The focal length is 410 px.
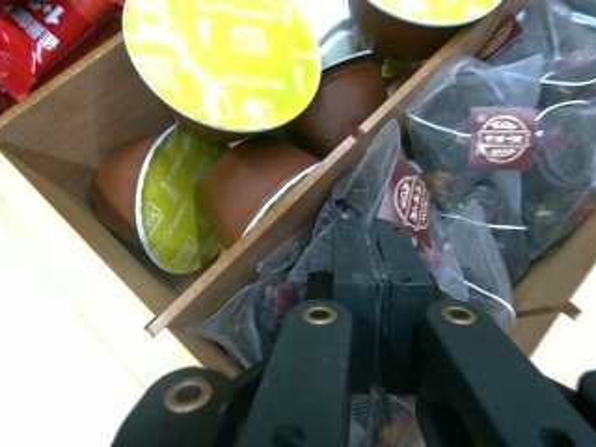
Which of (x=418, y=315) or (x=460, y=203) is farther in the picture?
(x=460, y=203)

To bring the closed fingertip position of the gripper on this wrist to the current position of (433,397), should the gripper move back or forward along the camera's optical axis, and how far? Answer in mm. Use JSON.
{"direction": "back", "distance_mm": 40}

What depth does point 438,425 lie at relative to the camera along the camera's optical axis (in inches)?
2.72

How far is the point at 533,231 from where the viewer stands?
0.125m

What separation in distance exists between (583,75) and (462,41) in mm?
48

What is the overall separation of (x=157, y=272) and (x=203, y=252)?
0.055 feet

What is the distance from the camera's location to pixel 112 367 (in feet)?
0.535

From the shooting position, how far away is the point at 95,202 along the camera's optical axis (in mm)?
141

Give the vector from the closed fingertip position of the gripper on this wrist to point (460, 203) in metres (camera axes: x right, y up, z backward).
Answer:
(0.035, 0.013, -0.016)

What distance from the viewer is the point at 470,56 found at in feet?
0.429

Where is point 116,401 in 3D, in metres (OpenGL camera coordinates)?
(-0.069, -0.068, -0.160)

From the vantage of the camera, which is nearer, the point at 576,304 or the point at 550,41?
the point at 576,304

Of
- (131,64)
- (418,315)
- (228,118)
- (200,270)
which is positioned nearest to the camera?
(418,315)

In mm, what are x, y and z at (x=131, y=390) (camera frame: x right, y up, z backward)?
(-64, -64, -161)

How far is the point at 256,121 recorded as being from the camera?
10.9 centimetres

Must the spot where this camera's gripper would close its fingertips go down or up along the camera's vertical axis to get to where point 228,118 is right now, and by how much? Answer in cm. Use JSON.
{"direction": "up", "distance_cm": 3.4}

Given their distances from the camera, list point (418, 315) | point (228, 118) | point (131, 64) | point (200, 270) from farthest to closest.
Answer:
point (200, 270) > point (131, 64) > point (228, 118) > point (418, 315)

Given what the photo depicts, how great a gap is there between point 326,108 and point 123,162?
6.8cm

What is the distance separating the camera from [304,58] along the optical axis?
0.392 ft

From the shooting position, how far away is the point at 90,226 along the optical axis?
0.399 feet

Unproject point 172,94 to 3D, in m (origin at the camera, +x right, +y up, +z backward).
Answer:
(-0.031, 0.032, -0.103)

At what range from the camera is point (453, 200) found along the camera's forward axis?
129mm

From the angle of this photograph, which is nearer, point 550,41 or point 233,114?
point 233,114

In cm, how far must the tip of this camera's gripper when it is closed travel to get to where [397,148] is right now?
3.0

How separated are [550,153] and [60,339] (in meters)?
0.192

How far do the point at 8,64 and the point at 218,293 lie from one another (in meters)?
0.112

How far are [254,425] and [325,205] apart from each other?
0.060 m
